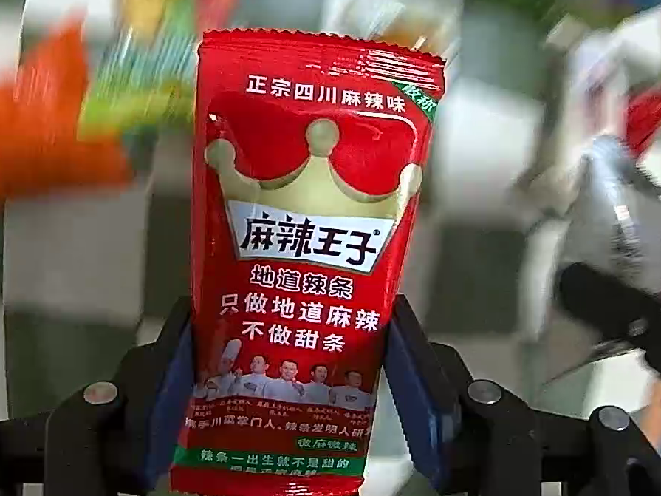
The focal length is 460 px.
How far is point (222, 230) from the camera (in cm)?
10.4
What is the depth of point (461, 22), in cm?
24.5
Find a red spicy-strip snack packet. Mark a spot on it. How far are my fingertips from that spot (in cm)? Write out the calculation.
Where the fingertips would meet: at (287, 302), depth ≈ 13.1 cm
Red spicy-strip snack packet: at (312, 130), depth ≈ 10.1 cm
Ahead = object depth - fingertip depth = 10.1 - 13.1 = -3.0 cm
Right of the fingertips ≈ 0.6 cm
Down from the fingertips ≈ -4.7 cm
Total distance = √(ahead² + right² + down²) = √((-3.0)² + 0.6² + (-4.7)²) = 5.6 cm
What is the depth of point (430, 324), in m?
0.242
